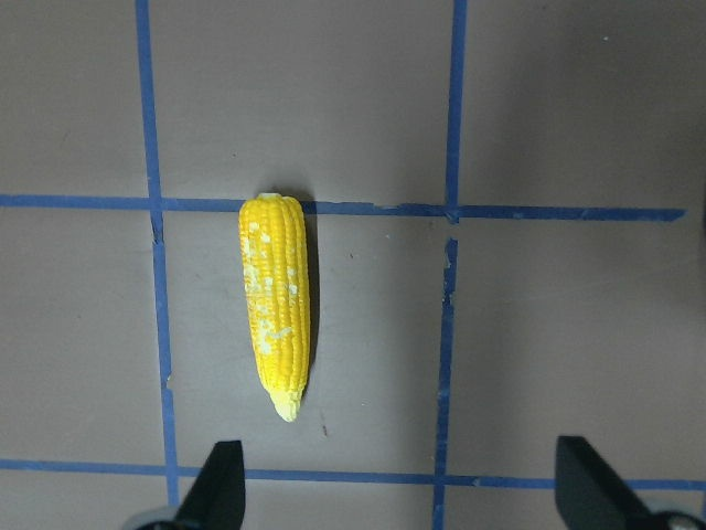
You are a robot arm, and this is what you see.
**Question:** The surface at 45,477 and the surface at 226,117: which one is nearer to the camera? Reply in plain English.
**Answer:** That would be the surface at 226,117.

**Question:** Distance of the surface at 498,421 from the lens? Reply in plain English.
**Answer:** Maybe 44.1 cm.

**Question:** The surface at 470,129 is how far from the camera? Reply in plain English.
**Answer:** That's 39.4 cm.

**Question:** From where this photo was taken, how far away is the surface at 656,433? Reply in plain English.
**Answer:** Estimated at 43.9 cm.

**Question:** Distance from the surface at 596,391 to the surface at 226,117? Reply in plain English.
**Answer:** Around 37.7 cm, point to point.

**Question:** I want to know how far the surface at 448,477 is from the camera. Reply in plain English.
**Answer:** Somewhere near 45.3 cm.

